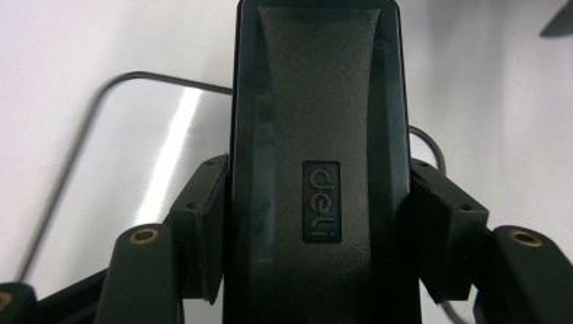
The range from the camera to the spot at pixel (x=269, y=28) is 3 in.
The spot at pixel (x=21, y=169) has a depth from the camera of 5 in.
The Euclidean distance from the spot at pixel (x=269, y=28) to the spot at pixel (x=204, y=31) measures 4 in.
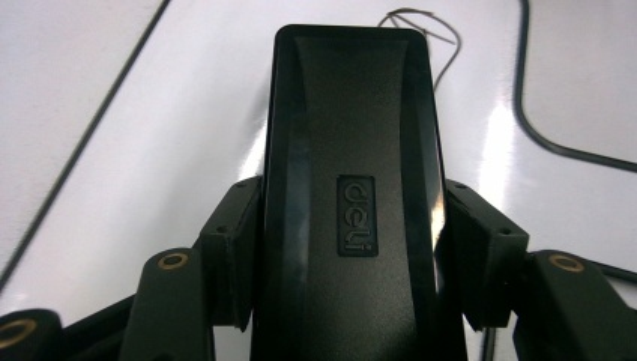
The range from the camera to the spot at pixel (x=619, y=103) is 5 in.
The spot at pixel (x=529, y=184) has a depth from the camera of 5 in.
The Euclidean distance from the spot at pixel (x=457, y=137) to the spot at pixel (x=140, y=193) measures 5 in.
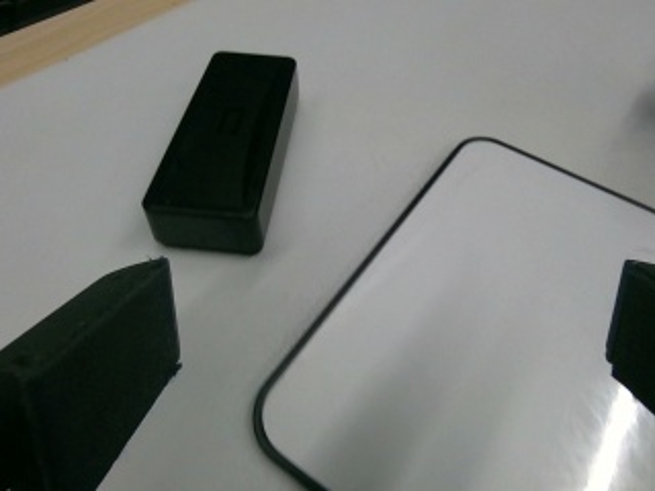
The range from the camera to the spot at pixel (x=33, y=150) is 10 in.
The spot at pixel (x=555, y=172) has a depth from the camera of 9 in.
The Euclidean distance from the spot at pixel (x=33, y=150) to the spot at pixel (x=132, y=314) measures 9 in.
